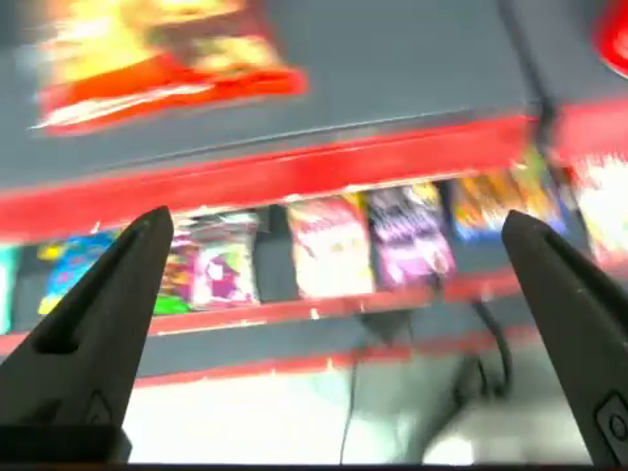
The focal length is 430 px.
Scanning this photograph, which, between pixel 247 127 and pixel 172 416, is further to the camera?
pixel 172 416

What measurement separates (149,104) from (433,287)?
49.8 cm

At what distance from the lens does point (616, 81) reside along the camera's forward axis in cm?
28.0

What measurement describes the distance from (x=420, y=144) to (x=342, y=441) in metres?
0.911

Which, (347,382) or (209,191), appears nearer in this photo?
(209,191)

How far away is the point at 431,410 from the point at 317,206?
63.1 centimetres

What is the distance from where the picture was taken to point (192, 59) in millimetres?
284

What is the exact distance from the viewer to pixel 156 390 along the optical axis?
1.069 meters

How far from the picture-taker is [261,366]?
40.16 inches

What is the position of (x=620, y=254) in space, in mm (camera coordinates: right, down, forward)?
(464, 29, 647)

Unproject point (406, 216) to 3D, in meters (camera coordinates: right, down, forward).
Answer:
(0.147, -0.029, 0.682)

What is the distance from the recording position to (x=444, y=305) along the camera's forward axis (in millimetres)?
1036

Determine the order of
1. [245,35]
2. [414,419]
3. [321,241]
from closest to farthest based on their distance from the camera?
[245,35]
[321,241]
[414,419]

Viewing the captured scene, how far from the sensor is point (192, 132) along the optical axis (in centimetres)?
29.8

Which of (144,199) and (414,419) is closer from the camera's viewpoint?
(144,199)

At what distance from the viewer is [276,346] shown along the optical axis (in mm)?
1022

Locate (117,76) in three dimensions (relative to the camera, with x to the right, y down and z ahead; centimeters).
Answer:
(-13.5, -10.9, 29.2)

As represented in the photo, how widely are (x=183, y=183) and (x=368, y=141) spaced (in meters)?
0.130

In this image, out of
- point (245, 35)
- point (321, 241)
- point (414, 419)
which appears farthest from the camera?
point (414, 419)

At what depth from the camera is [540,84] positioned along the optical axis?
287mm

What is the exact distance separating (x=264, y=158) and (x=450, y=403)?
36.33 inches

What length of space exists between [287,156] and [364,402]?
88.0 cm

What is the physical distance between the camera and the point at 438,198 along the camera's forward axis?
2.252 feet
